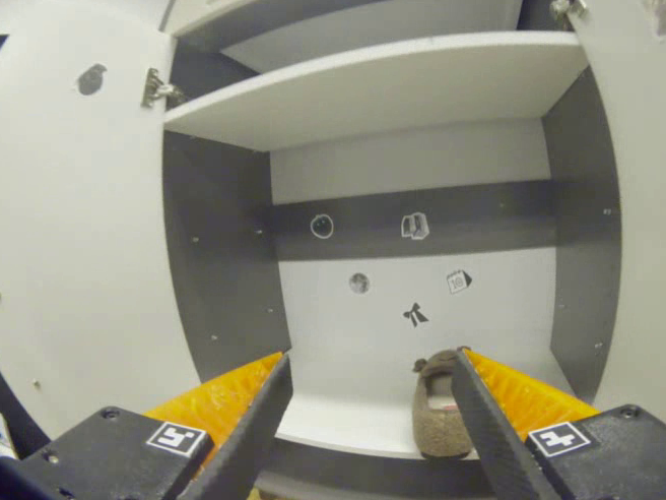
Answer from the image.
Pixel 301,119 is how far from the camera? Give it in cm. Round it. 42
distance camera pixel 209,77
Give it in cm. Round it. 41
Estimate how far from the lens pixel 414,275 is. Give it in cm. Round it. 54
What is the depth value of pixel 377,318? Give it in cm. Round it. 58
